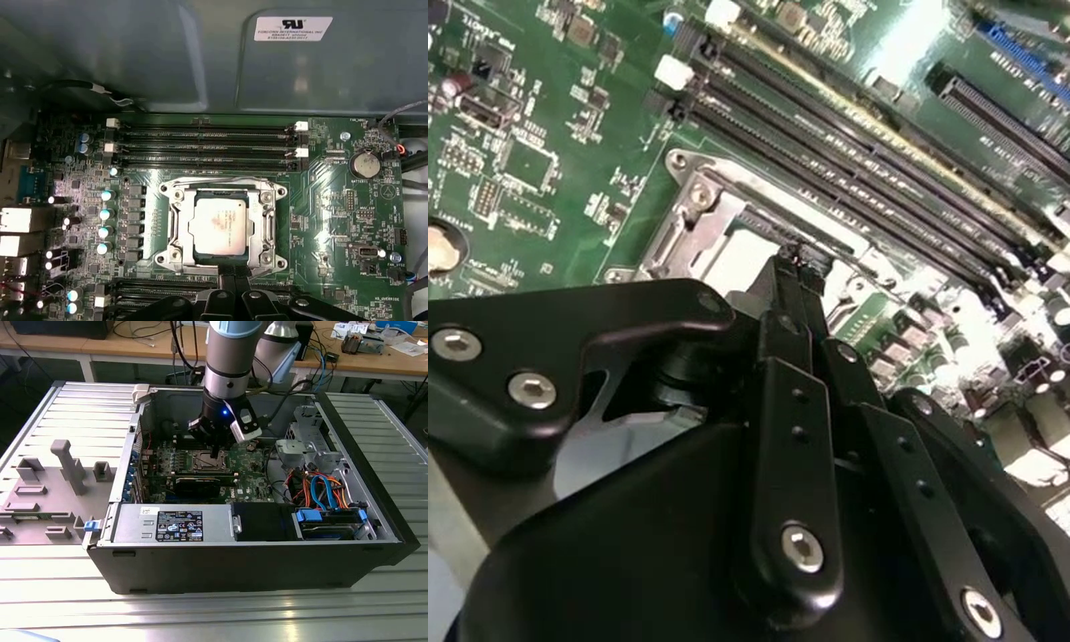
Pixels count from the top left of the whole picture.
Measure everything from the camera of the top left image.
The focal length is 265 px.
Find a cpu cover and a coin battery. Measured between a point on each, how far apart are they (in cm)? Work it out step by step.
Cpu cover: pixel (221, 187), depth ≈ 21.1 cm
Coin battery: pixel (365, 164), depth ≈ 20.6 cm
Gap across the image ≈ 11.5 cm
Depth gap = 21.1 - 20.6 = 0.5 cm
Distance = sqrt(gap across the image^2 + depth gap^2) = sqrt(11.5^2 + 0.5^2) = 11.5 cm
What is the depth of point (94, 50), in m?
0.139
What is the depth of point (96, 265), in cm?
20.9
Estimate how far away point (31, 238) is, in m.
0.198
